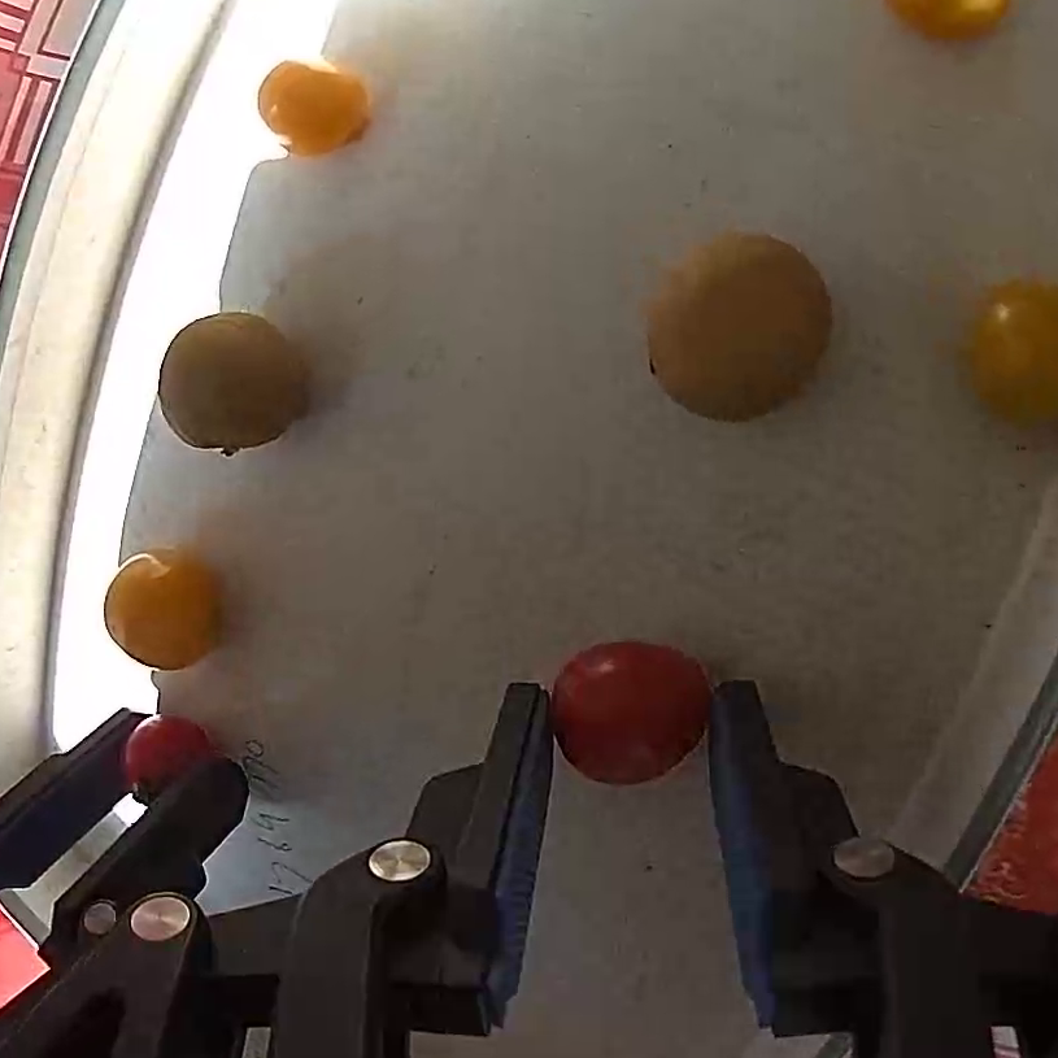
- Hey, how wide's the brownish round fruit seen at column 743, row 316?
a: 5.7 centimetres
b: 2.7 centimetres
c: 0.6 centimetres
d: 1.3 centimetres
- b
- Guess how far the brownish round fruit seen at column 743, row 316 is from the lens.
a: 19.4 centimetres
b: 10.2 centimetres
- b
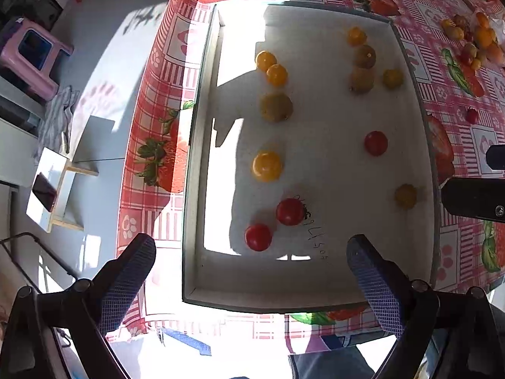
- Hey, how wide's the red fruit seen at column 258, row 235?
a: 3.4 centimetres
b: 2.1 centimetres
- b
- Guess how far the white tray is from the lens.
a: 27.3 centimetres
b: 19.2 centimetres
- b
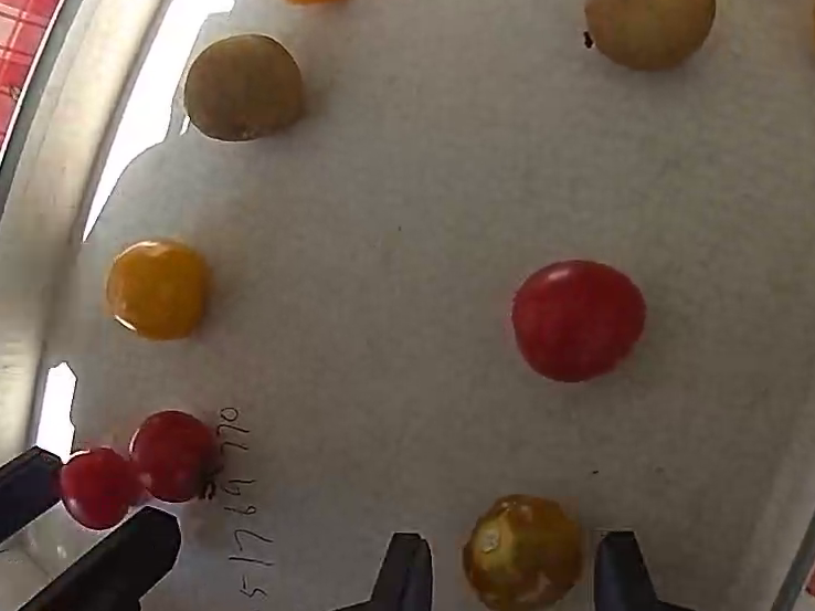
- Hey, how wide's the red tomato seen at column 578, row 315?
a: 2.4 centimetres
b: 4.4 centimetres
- a
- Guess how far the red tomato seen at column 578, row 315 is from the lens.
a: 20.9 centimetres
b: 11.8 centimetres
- b
